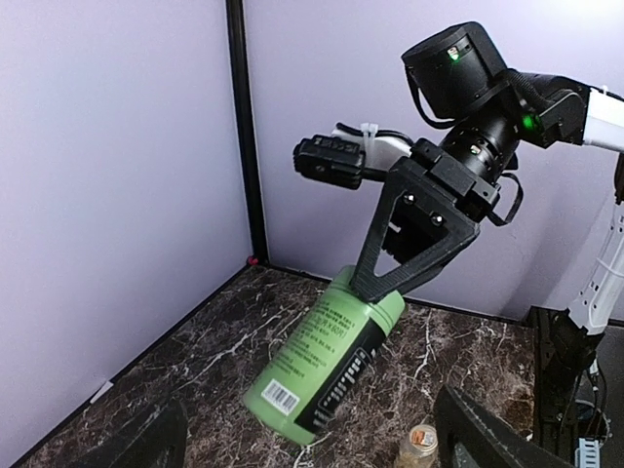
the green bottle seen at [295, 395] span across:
47 mm
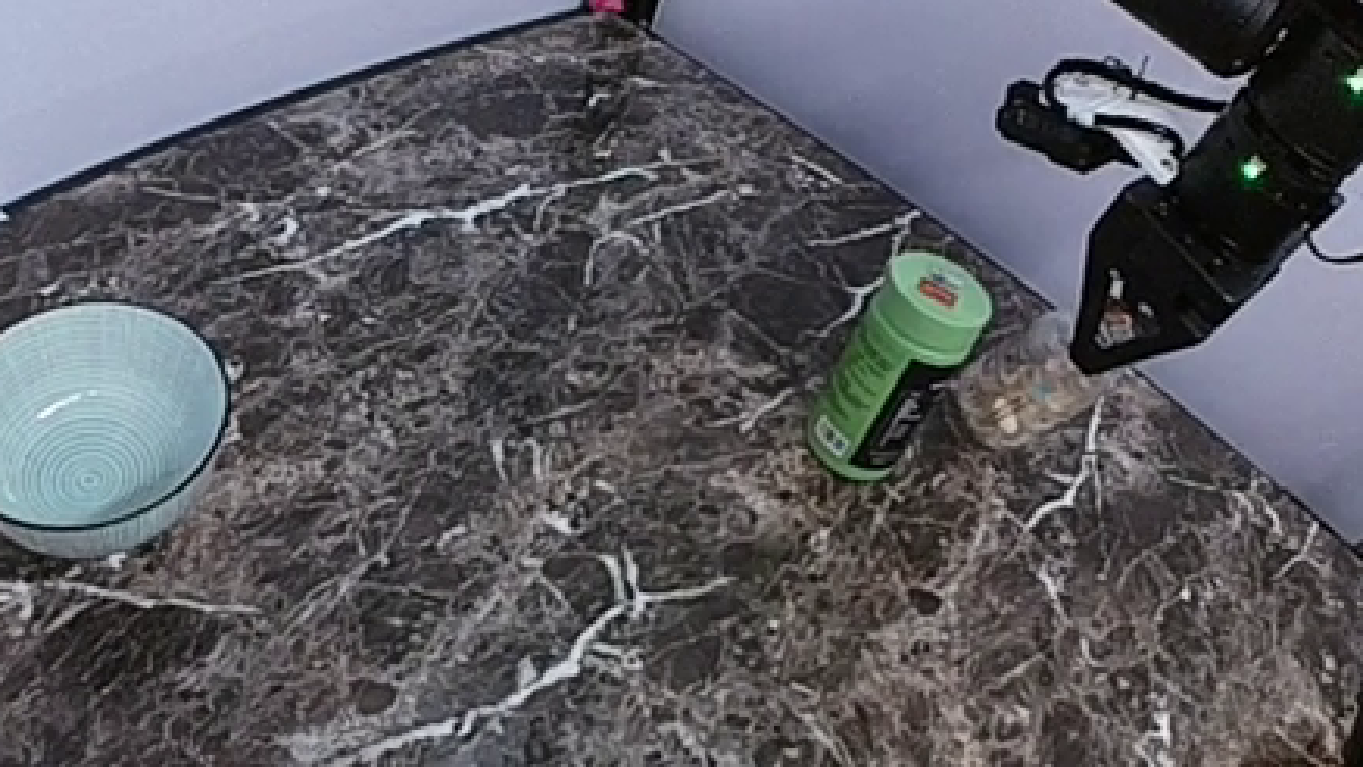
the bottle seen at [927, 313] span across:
45 mm
